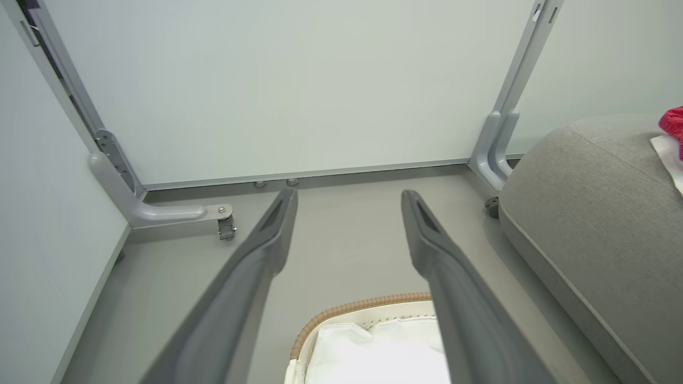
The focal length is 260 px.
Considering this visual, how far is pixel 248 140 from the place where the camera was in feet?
2.037

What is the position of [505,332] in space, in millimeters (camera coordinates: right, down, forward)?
(35, 32, 54)

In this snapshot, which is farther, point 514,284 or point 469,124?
point 469,124

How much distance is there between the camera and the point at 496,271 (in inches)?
23.44

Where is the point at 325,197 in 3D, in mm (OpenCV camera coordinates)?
(-51, 41, 755)

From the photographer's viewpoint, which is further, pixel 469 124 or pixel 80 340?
pixel 469 124

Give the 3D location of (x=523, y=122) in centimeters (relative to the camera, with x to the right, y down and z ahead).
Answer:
(54.3, -18.4, 77.7)

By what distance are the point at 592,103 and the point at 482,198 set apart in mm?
456

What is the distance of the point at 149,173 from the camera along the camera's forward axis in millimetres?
618

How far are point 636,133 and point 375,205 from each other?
53.7cm

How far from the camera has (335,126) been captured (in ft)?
2.117

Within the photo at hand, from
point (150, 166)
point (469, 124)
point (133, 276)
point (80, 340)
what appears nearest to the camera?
point (80, 340)

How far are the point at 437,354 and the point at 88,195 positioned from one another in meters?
0.645

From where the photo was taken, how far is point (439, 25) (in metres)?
0.548

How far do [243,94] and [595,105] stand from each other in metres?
1.028

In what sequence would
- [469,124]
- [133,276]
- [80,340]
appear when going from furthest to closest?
[469,124] → [133,276] → [80,340]

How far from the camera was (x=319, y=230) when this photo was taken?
66.1 cm

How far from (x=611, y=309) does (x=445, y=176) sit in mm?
529

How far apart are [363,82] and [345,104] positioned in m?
0.063

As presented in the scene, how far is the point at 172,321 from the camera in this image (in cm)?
47.5

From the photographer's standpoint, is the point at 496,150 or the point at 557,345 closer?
the point at 557,345

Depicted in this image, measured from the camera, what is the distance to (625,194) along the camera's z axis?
372 mm

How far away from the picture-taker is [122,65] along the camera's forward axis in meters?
0.468
